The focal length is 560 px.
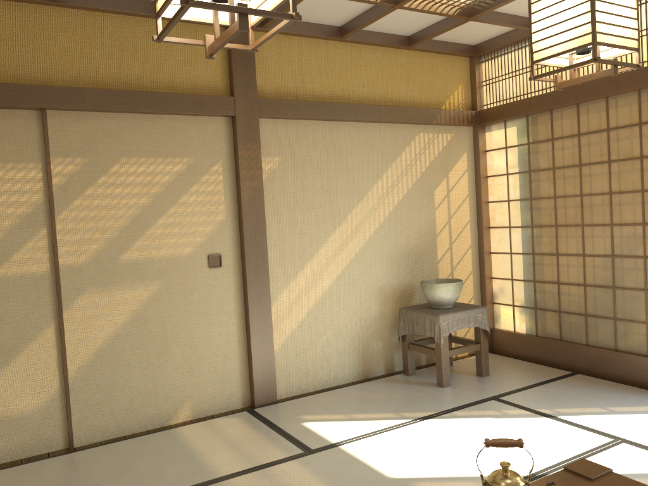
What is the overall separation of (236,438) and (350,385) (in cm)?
129

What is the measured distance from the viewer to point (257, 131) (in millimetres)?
4290

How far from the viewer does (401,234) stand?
5.08m

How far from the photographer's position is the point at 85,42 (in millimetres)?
3744

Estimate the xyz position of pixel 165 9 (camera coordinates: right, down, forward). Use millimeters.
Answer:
(-323, -475, 1143)

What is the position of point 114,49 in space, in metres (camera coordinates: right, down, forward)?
(-1.43, -1.33, 3.84)

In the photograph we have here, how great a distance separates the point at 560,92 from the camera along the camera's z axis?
4645 millimetres

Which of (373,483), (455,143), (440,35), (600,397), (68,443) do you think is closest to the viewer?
(373,483)

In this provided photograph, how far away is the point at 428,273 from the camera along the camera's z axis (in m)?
5.24

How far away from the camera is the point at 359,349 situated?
4.87 meters

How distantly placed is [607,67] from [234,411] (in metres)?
3.92

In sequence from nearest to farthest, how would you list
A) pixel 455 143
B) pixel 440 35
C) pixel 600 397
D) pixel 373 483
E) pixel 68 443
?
pixel 373 483, pixel 68 443, pixel 600 397, pixel 440 35, pixel 455 143

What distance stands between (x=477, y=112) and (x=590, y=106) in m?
1.14

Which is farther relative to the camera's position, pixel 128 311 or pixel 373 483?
pixel 128 311

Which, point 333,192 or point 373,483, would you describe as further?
point 333,192

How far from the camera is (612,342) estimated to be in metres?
4.50

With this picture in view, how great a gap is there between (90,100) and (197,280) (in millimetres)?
1429

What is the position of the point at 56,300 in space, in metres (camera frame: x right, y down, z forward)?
(-1.76, 0.38, 3.69)

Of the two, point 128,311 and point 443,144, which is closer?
point 128,311

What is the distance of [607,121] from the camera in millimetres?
4394

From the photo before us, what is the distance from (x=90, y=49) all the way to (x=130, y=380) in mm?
2269

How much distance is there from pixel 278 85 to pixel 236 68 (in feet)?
1.27

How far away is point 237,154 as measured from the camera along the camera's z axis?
422 cm
